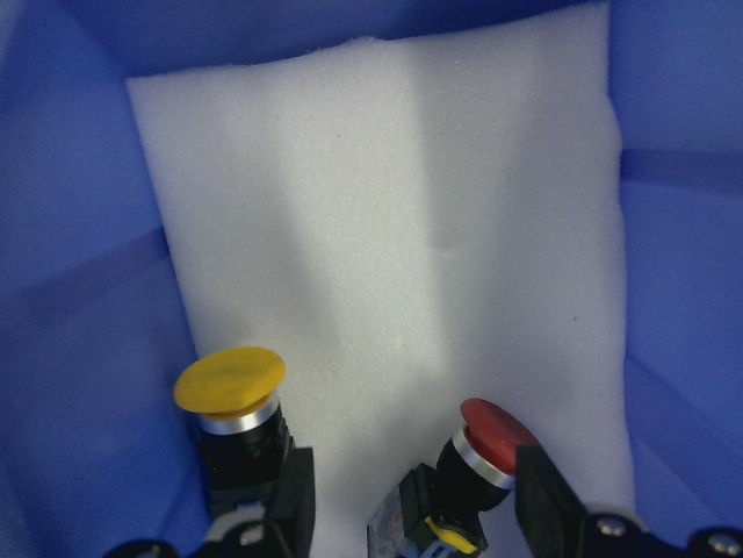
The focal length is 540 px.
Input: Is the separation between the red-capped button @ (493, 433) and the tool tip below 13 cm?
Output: yes
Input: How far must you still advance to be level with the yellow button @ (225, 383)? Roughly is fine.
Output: The yellow button @ (225, 383): 3 cm.
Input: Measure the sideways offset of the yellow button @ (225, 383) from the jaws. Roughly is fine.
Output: Roughly 6 cm left for the yellow button @ (225, 383).
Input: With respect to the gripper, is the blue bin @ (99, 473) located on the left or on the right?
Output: My answer: left.
